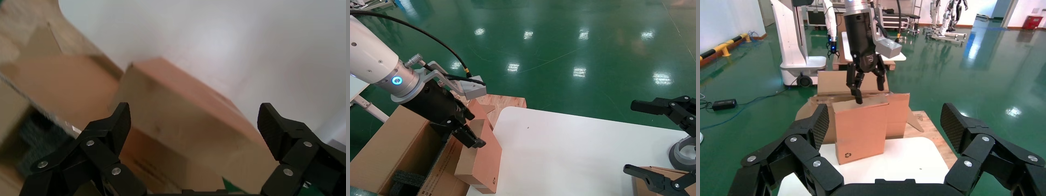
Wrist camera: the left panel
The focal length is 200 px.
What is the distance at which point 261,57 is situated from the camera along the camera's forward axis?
0.396 metres

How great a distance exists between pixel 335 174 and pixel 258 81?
0.341 metres

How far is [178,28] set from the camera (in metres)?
0.377

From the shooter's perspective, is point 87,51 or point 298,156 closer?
point 298,156

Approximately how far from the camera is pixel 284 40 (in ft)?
1.267

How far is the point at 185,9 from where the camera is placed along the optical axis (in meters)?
0.367

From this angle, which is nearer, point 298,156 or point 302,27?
point 298,156

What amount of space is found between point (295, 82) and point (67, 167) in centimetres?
44.1

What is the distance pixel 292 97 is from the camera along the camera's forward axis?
16.52 inches

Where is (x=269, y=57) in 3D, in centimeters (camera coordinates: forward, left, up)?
(39.6, -19.3, 8.1)

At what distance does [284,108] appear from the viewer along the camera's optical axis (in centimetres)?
42.7

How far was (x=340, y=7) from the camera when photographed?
0.370 m

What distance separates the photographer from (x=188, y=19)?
1.223 feet

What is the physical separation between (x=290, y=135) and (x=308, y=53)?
364 mm

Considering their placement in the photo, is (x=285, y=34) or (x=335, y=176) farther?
(x=285, y=34)

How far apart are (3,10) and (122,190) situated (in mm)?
449

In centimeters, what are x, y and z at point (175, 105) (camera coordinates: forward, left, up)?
(19.3, -0.3, -0.7)

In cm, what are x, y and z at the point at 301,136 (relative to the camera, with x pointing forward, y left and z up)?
(11.1, -7.3, -2.2)

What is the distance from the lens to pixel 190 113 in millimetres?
193

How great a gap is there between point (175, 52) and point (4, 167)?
40.6 centimetres

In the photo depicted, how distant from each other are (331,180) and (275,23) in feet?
1.169
